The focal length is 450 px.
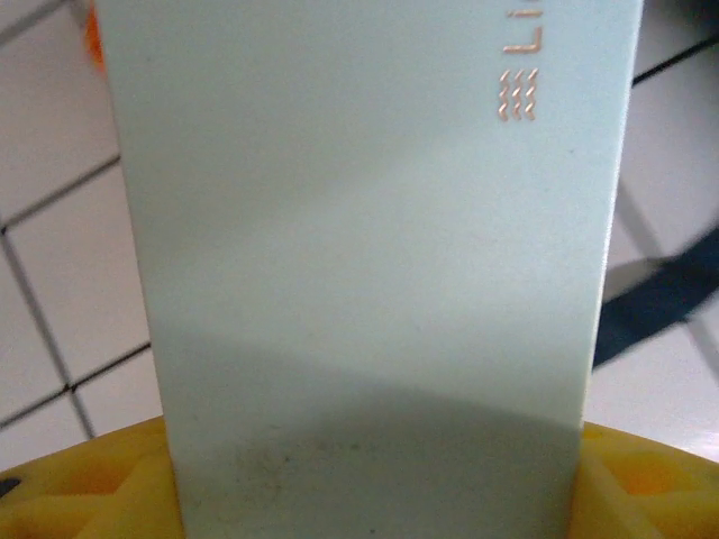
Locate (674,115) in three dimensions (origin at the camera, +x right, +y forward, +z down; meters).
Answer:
(0.151, 0.210, -0.075)

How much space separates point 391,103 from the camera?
0.175ft

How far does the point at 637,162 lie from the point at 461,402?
8.04 inches

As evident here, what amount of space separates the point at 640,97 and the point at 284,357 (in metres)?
0.23

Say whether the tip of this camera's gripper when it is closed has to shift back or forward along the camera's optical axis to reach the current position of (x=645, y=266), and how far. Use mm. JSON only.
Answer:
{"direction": "forward", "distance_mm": 115}

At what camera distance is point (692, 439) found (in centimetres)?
20.4

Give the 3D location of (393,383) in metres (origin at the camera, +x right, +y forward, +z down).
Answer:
(0.005, 0.061, 0.015)

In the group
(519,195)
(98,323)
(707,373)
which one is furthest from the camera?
(98,323)

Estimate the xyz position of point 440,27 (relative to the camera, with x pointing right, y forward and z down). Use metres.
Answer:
(0.010, 0.051, -0.029)

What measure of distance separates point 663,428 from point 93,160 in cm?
32.3

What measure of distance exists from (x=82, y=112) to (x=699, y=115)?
0.32m

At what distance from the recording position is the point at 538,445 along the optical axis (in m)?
0.06

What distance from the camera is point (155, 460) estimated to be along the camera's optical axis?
6.9 cm

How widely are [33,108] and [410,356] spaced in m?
0.29

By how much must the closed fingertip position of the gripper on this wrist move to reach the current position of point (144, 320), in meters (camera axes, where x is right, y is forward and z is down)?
(-0.117, 0.145, -0.008)

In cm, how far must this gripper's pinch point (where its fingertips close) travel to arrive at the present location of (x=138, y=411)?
19.2

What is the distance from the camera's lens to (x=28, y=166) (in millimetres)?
251

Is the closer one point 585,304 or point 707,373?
point 585,304

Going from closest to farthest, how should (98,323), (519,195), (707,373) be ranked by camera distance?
1. (519,195)
2. (707,373)
3. (98,323)

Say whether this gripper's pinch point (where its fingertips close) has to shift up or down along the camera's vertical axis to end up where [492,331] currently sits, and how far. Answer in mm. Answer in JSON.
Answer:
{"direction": "up", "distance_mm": 26}

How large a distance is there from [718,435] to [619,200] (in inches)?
4.60

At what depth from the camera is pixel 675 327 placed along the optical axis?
20.6 cm

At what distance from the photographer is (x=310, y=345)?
60 millimetres

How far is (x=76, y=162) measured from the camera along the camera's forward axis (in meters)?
0.25

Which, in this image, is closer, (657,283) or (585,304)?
(585,304)

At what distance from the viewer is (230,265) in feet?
0.19

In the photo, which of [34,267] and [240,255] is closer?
[240,255]
